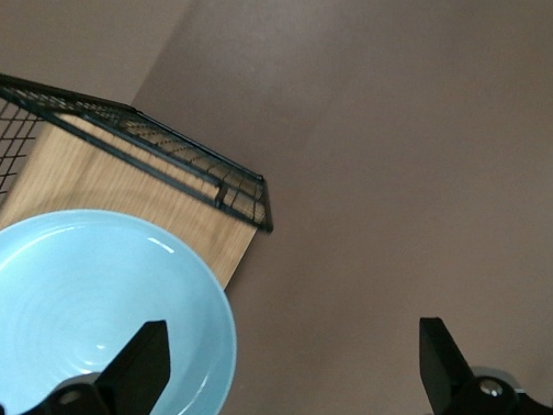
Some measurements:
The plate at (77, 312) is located 0.184 m from the end effector's fingertips.
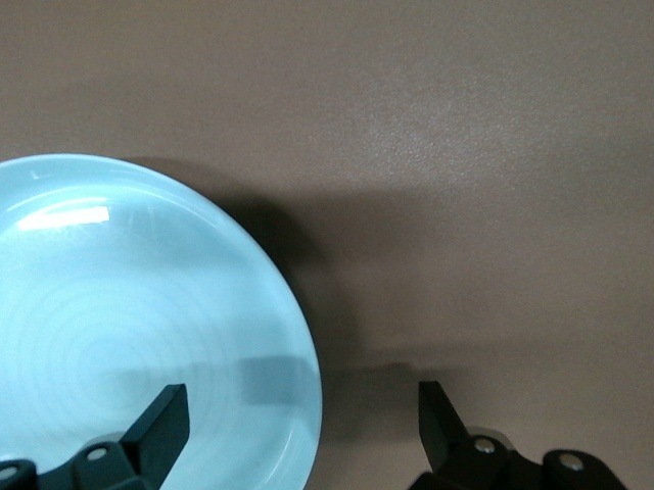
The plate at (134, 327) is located 0.077 m from the end effector's fingertips.
